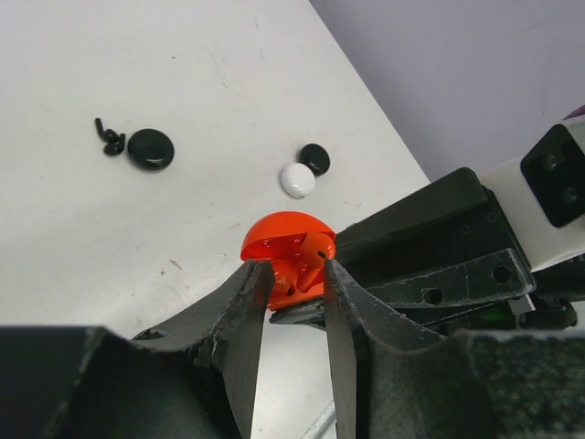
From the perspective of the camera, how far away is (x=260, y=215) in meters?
0.455

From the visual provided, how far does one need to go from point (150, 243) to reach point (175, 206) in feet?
0.170

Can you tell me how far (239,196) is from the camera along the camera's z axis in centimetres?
44.8

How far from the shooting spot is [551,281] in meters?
0.233

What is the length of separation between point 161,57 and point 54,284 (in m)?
0.308

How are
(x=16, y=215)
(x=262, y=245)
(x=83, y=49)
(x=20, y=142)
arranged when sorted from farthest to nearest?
(x=83, y=49) > (x=20, y=142) > (x=16, y=215) > (x=262, y=245)

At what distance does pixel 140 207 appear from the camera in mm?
381

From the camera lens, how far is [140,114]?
0.417 meters

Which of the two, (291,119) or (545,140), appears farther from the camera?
(291,119)

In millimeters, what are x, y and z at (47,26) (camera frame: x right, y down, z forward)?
(-274, -220, 395)

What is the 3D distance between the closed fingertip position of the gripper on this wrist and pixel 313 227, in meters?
0.024

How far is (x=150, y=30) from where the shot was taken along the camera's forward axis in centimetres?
46.4

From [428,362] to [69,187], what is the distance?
1.292 ft

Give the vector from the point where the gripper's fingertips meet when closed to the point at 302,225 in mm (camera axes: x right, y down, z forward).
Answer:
(4, -17, 12)

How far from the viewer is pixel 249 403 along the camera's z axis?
0.368 feet

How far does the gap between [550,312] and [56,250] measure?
0.423 m

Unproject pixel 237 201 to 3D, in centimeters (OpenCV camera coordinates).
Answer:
(-6.9, -2.6, 44.4)

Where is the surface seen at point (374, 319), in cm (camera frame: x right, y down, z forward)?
(1.9, 2.3, 8.4)

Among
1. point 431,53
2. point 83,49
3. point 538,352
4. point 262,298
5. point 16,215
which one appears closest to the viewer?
point 538,352

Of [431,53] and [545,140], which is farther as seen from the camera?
[431,53]

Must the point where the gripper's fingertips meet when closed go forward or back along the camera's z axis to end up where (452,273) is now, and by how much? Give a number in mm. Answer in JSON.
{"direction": "forward", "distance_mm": 27}

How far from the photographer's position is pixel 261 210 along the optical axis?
45.8 centimetres

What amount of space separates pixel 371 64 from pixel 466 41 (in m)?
0.175

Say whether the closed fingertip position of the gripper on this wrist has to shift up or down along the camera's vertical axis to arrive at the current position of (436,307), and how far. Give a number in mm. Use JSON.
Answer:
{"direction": "down", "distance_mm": 23}

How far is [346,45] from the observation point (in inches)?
27.79

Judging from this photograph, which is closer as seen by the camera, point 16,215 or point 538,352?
point 538,352

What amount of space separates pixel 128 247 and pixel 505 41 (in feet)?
1.985
